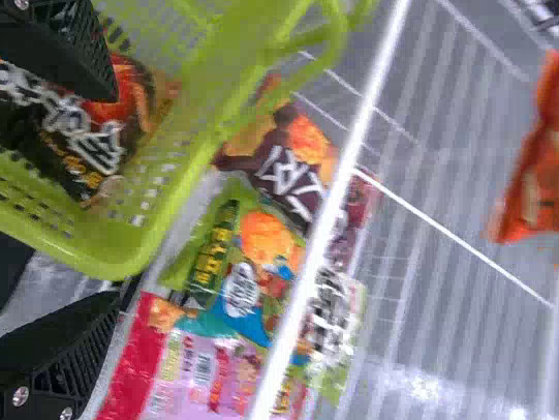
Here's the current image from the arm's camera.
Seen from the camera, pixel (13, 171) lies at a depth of 0.354 m.
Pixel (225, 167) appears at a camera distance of 0.440 m.
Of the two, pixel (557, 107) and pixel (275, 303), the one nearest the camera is pixel (557, 107).
